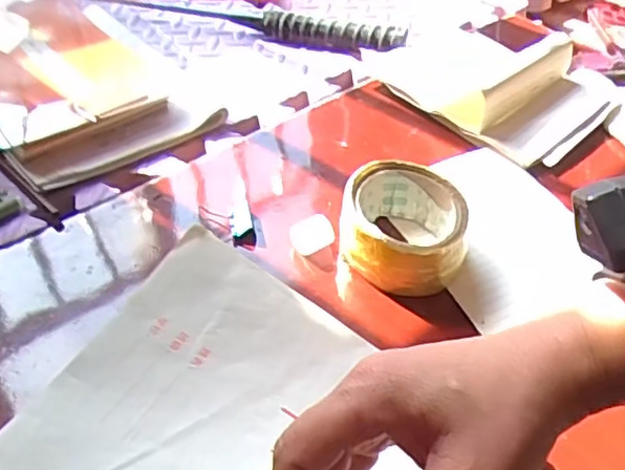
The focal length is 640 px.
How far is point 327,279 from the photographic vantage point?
47.7cm

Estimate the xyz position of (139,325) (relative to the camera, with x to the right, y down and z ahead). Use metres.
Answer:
(-0.110, 0.058, 0.411)

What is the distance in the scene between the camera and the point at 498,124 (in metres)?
0.596

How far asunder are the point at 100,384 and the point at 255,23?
19.05 inches

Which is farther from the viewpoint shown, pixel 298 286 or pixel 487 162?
pixel 487 162

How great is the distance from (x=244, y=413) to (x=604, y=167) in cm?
40.6

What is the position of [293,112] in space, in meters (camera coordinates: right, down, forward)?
(-0.019, -0.121, 0.635)

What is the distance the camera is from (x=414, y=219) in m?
0.520

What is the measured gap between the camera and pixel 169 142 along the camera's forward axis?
23.04 inches

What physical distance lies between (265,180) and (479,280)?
0.197 metres

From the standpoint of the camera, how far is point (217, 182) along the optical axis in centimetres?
53.9

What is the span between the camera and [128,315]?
414 millimetres

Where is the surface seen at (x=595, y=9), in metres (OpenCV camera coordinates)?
(0.391, -0.311, 0.889)

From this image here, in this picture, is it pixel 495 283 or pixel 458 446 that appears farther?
pixel 495 283

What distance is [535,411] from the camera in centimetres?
23.7

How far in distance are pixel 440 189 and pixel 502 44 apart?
0.340 meters

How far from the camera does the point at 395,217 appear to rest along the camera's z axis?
0.523 metres

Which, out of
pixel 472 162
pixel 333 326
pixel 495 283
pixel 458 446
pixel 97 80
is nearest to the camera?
pixel 458 446

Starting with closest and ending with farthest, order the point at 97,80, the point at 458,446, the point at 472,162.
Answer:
the point at 458,446
the point at 472,162
the point at 97,80

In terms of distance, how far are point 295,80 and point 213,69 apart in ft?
0.288

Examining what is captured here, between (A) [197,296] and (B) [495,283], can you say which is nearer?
(A) [197,296]

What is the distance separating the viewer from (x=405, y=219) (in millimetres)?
523

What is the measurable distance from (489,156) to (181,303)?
312 millimetres
